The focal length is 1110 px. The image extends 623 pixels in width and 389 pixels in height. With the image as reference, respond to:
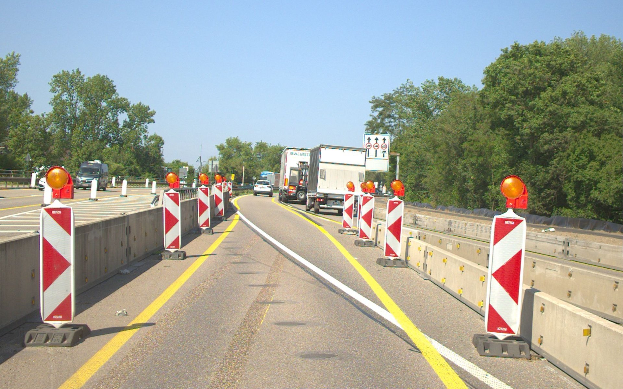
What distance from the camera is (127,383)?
26.6ft

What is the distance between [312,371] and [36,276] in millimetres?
3815

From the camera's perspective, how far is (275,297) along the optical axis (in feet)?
45.0

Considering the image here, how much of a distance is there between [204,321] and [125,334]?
1133 mm

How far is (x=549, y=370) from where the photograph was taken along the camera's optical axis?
30.0ft

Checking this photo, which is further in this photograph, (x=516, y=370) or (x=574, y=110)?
(x=574, y=110)

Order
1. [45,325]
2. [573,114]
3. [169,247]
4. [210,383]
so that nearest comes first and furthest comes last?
[210,383]
[45,325]
[169,247]
[573,114]

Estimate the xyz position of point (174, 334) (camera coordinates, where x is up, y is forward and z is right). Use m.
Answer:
(-1.35, 10.51, -1.27)

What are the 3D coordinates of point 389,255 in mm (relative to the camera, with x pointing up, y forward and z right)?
(-1301, 22340, 1615)

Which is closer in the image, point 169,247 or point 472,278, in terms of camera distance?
point 472,278

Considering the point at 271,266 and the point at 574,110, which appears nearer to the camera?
the point at 271,266

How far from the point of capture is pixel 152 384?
8.00m

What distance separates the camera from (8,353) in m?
9.39

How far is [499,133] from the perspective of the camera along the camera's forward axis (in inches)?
2961

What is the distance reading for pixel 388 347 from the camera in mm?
9807

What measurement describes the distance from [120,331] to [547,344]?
13.3 ft

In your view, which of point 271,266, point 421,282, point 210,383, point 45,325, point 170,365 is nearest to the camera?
point 210,383

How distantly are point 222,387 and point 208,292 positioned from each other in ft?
21.0

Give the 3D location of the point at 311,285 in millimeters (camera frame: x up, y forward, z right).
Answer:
(-1288, 15219, 32)

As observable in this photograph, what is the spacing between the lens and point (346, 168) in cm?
5304

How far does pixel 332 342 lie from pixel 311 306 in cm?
271

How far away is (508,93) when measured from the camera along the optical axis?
63799 millimetres

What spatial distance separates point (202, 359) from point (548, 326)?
120 inches
